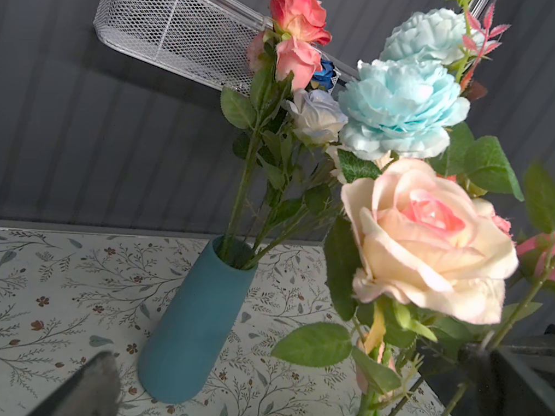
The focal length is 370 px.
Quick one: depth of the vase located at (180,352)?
47.1 cm
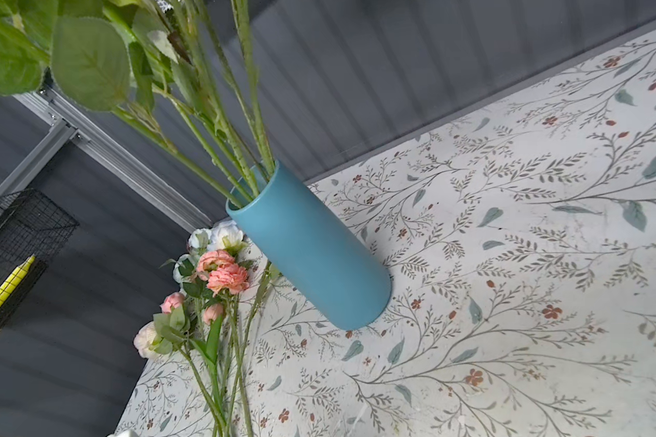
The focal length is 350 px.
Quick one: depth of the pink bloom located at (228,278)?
64.7 cm
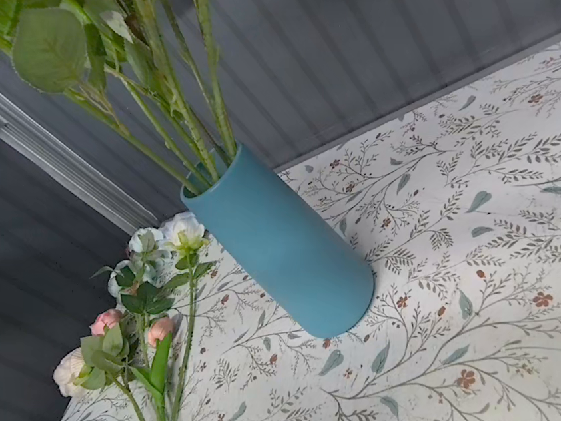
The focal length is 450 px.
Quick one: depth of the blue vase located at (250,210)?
38.6 cm
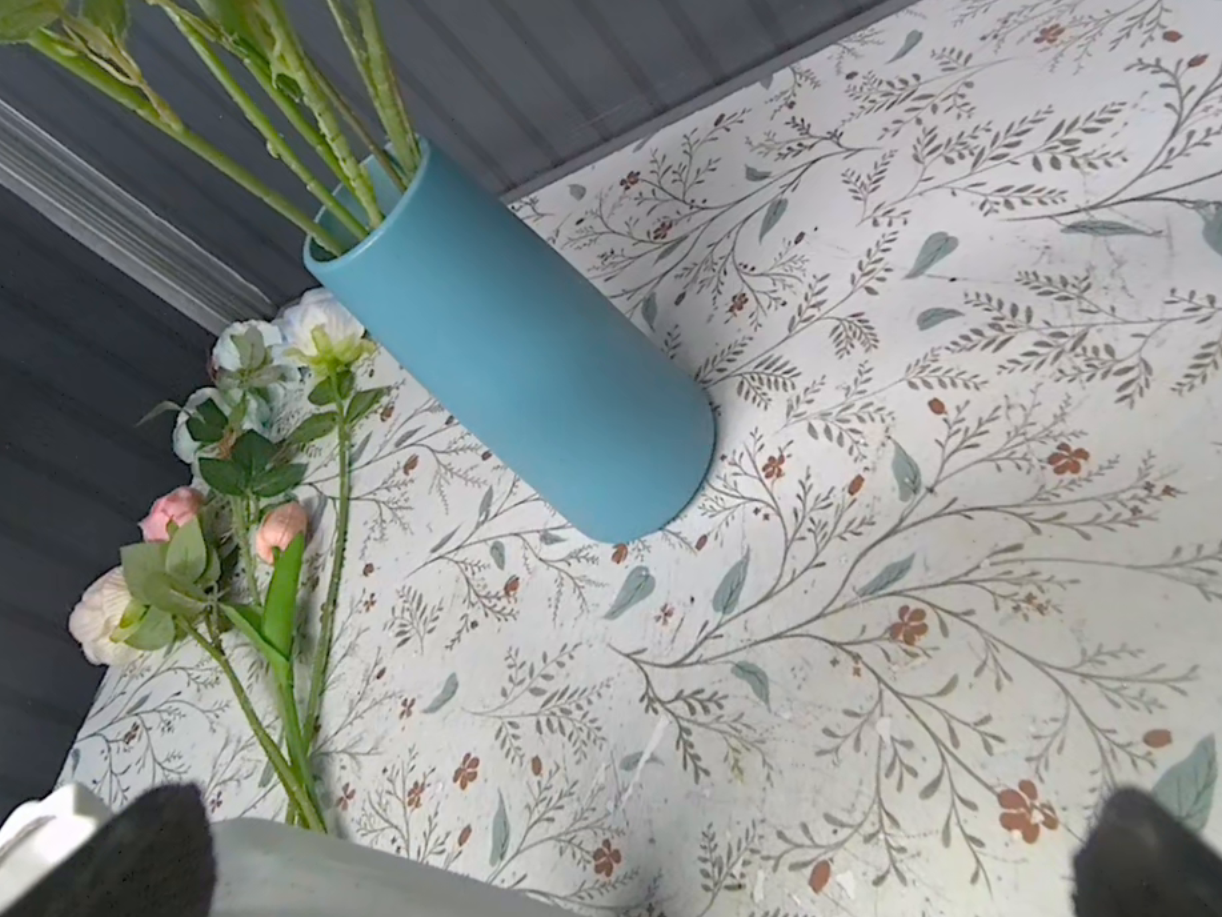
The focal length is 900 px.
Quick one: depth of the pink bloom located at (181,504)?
73.7 cm
